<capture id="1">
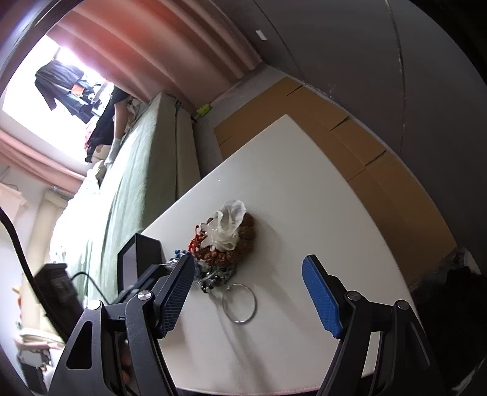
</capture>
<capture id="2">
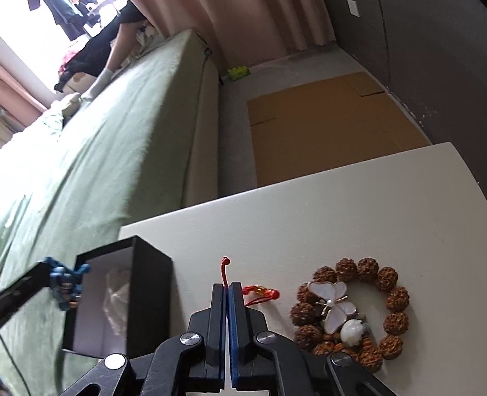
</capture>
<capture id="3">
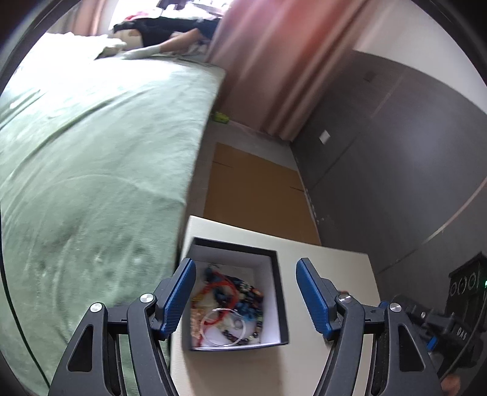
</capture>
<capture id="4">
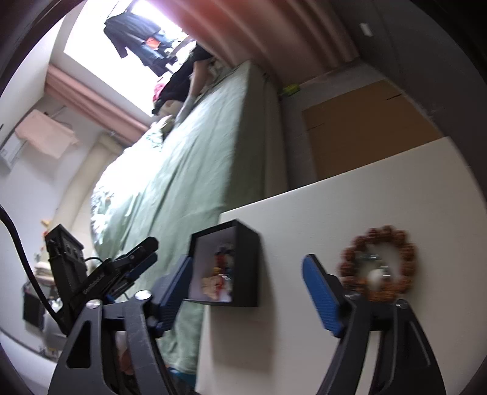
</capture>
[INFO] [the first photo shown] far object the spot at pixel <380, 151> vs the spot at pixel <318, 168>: spot at pixel <380, 151>
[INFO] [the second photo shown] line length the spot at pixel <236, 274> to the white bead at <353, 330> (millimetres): 114
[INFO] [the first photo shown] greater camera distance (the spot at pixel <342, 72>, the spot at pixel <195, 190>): spot at pixel <342, 72>
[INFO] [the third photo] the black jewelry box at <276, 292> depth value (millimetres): 199
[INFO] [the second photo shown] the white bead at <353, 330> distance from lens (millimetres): 130
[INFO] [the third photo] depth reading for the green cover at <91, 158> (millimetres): 245
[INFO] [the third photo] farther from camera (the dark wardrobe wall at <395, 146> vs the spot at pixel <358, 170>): spot at pixel <358, 170>
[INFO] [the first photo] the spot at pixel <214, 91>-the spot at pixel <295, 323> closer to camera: spot at pixel <295, 323>
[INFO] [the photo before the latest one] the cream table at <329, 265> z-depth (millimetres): 333
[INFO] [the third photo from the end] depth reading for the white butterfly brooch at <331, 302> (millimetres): 146
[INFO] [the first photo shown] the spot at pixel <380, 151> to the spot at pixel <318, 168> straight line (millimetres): 579
